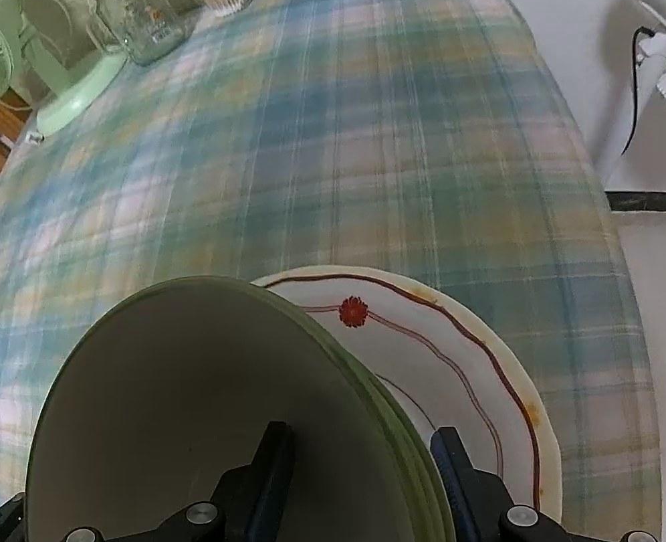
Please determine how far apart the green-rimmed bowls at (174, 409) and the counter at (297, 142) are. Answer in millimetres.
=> ~220 millimetres
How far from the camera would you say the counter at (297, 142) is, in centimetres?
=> Looks like 29.0 centimetres.
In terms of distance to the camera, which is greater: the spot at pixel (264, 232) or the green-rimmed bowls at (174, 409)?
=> The spot at pixel (264, 232).
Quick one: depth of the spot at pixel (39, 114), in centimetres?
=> I'd say 47.5 centimetres.
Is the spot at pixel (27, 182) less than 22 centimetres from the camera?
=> Nope.
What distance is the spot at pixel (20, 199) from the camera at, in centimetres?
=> About 40.9 centimetres from the camera.
